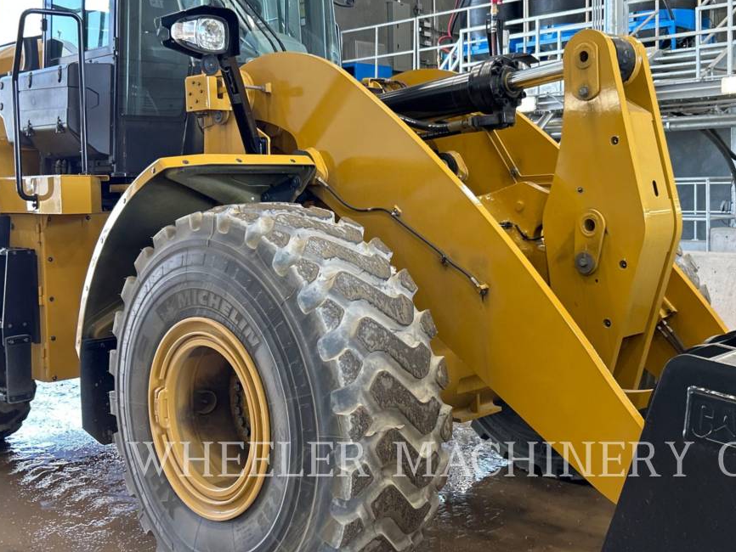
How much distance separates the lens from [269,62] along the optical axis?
3.62m

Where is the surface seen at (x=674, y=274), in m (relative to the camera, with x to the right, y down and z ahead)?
(1.19, 0.00, 3.50)

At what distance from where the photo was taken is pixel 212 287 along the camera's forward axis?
3023mm

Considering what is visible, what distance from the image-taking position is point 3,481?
484 centimetres

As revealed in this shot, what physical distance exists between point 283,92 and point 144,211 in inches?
27.3

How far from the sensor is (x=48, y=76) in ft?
14.5

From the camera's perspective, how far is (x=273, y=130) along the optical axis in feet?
12.1

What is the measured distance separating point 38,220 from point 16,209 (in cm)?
19

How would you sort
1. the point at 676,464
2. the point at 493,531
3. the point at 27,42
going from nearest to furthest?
the point at 676,464
the point at 493,531
the point at 27,42

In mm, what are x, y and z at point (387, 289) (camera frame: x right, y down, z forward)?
(60, 39, 2806)

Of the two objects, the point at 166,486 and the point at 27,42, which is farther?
the point at 27,42

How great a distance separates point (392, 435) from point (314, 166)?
1111 mm

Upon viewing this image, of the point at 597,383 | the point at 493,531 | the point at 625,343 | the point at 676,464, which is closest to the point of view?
the point at 676,464

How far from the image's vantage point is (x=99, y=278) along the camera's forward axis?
144 inches

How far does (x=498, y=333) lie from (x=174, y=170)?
1.24m

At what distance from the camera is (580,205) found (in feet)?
9.69

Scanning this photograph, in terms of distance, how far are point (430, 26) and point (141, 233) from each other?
12611 millimetres

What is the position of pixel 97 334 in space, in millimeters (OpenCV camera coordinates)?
(-1084, 230, 3812)

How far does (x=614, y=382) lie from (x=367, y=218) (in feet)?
3.61

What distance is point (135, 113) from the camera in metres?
4.08

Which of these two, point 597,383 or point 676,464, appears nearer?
point 676,464

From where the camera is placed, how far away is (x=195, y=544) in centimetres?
316
